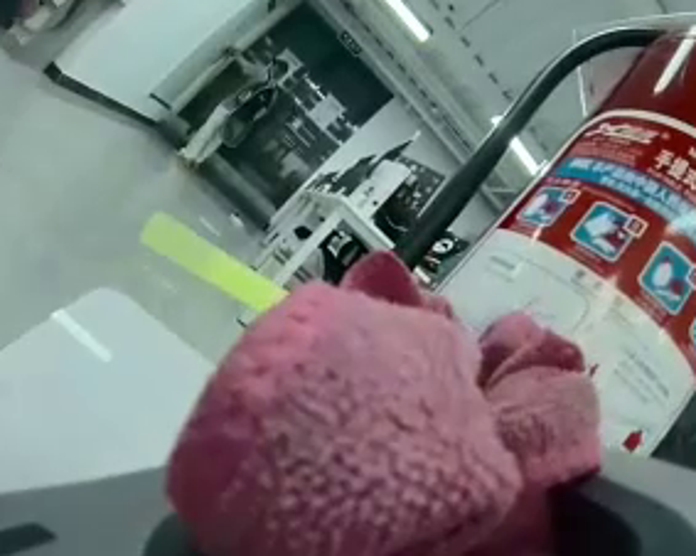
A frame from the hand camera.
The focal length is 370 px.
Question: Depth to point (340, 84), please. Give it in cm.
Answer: 458.4 centimetres

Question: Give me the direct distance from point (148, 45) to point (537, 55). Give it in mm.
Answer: 3532 millimetres

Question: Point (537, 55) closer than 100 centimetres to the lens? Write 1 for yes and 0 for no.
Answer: 0

